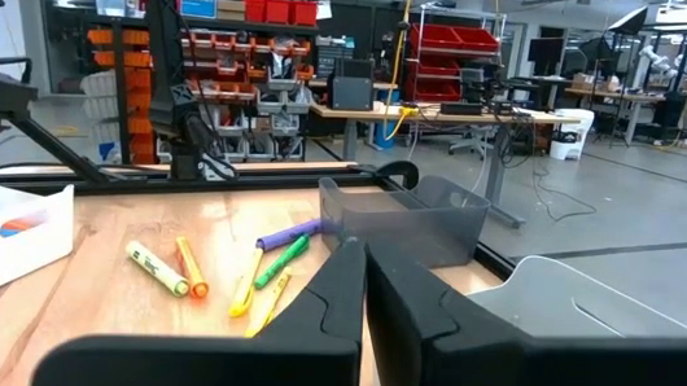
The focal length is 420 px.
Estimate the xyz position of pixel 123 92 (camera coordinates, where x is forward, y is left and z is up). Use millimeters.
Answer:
(2391, 1302, 594)

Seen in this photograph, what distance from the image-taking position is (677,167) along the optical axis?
5.21 metres

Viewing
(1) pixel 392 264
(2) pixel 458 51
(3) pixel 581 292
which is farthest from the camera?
(2) pixel 458 51

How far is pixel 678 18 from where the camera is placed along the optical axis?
536.5 cm

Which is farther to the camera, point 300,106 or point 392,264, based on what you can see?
point 300,106

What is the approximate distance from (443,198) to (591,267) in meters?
2.44

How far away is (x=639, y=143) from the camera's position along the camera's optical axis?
583.0cm

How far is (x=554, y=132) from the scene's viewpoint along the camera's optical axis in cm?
477.0

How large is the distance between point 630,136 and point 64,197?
6425 mm

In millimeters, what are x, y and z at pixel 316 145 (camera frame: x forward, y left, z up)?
(3536, 230, 398)

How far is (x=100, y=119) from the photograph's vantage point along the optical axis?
2492 millimetres

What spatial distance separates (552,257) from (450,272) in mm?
2483

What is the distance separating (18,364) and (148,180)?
0.43 metres

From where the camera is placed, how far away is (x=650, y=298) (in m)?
2.33

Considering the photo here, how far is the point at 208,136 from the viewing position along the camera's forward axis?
0.71 m

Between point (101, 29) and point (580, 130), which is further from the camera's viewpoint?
point (580, 130)

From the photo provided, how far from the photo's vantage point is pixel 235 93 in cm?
228.3

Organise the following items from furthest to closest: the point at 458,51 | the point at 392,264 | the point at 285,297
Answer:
the point at 458,51 → the point at 285,297 → the point at 392,264

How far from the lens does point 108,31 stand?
7.790 feet

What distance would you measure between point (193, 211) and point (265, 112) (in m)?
1.72

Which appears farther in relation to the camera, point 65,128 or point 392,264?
point 65,128

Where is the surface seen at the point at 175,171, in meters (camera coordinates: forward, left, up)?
(0.721, 0.295, 0.037)

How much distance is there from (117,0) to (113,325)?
269.1cm
